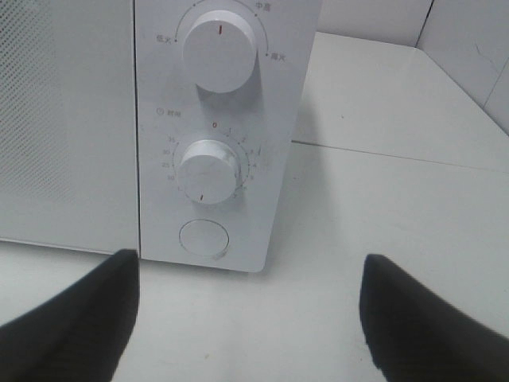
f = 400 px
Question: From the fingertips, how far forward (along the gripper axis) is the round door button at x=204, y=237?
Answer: Around 15 cm.

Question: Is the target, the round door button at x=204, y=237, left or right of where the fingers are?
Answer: Left.

